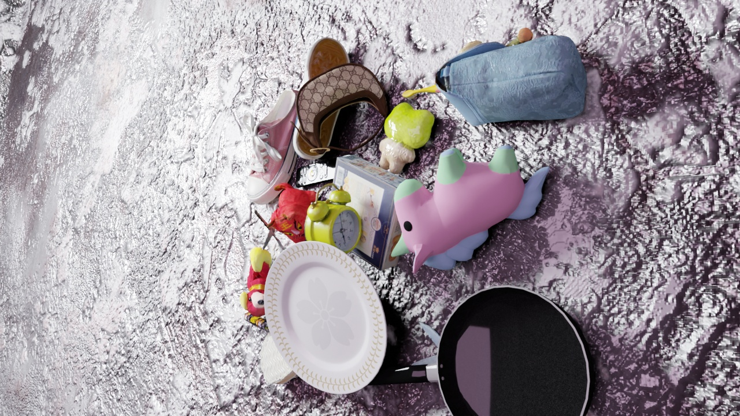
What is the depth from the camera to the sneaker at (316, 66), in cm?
99.4
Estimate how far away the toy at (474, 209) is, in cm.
73.8
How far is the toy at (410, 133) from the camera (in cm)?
86.5
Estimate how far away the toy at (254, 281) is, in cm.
99.1
